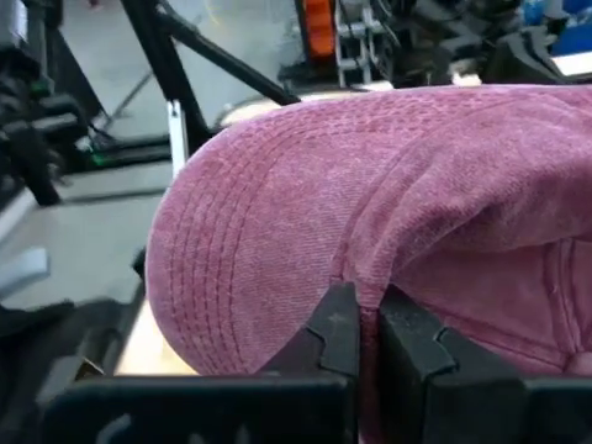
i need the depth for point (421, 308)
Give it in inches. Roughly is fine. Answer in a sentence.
Relative to the camera, point (421, 308) sits at a depth of 3 inches.
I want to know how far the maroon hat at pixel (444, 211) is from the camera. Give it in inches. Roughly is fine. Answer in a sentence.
The camera is separated from the maroon hat at pixel (444, 211) by 4 inches.
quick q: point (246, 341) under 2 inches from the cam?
no
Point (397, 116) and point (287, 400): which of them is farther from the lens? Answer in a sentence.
Comparing how far point (397, 116) and point (287, 400) are from the camera, the farther is point (397, 116).
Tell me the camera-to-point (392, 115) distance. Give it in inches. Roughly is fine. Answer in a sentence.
From where the picture was taken, point (392, 115) is about 5 inches away.
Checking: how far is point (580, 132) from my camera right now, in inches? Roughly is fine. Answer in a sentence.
The distance between the lens and point (580, 132) is 5 inches.
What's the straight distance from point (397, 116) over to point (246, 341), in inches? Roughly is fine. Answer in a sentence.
distance from point (397, 116) to point (246, 341) is roughly 3 inches
